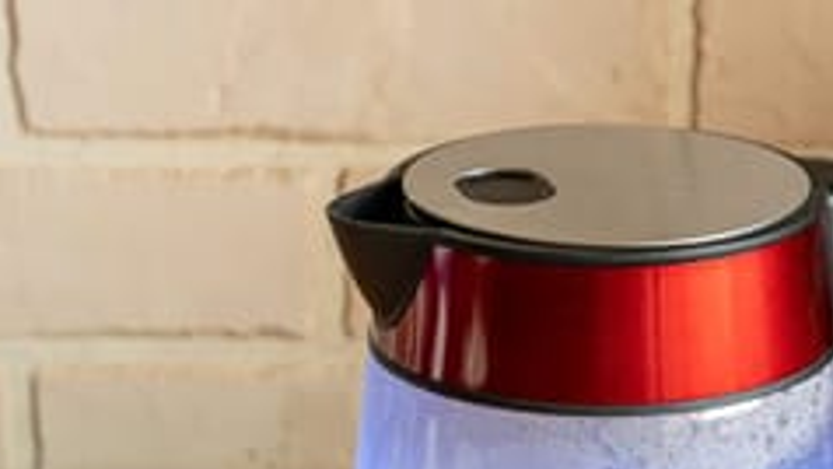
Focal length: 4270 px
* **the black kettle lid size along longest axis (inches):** 4.1
